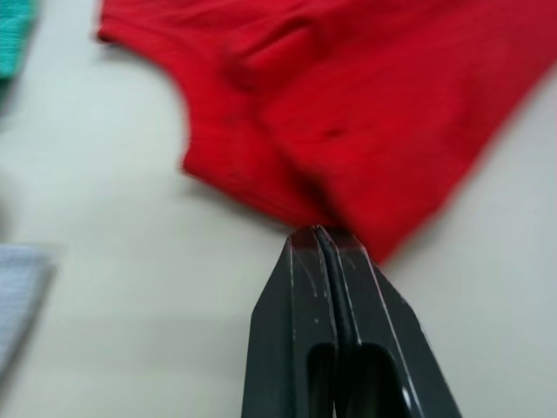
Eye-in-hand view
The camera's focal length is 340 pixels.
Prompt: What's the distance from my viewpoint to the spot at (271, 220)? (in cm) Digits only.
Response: 9.8

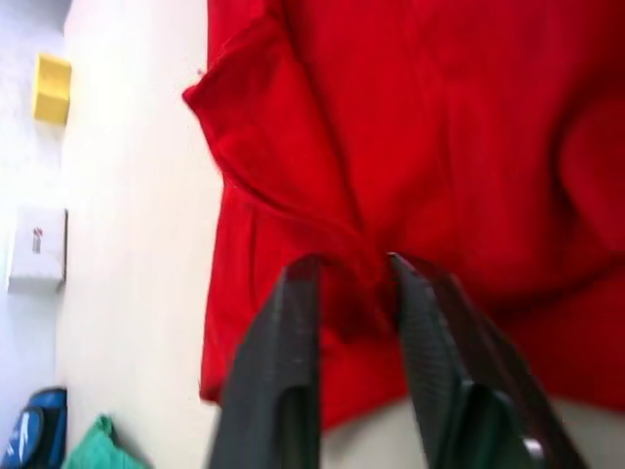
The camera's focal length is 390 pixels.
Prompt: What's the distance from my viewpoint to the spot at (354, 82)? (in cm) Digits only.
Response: 12.5

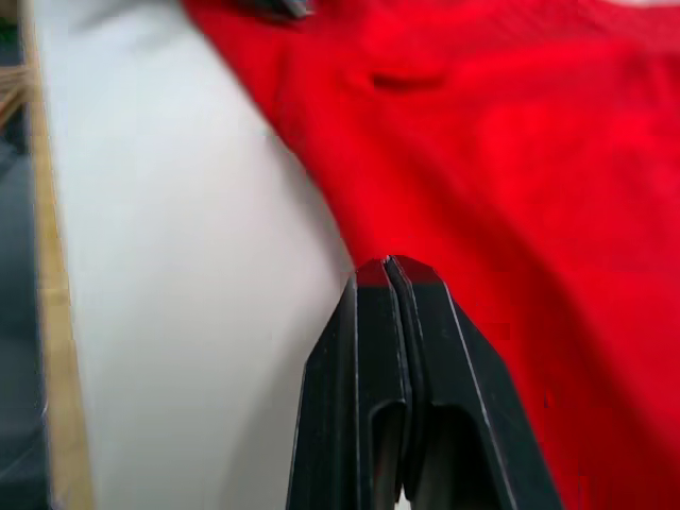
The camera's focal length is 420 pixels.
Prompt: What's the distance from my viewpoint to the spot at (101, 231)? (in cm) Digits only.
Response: 13.2

